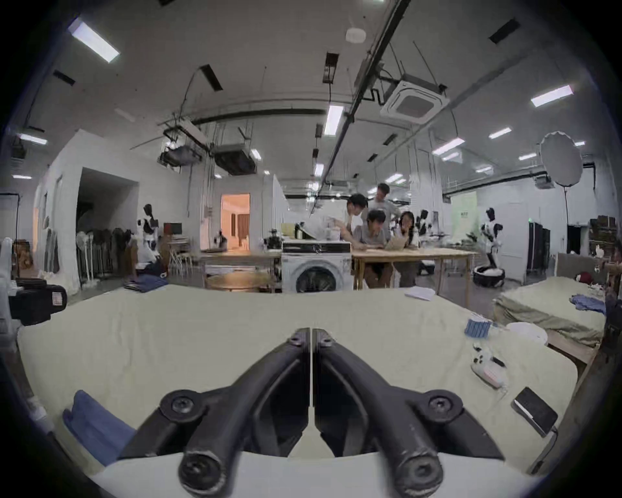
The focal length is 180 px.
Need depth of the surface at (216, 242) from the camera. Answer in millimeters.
Looks like 3361mm.

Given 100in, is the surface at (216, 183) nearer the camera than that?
No.

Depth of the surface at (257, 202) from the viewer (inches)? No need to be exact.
About 244in from the camera.

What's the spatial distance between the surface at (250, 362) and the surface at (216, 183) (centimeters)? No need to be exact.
The distance is about 704cm.

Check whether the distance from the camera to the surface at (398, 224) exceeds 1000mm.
Yes.

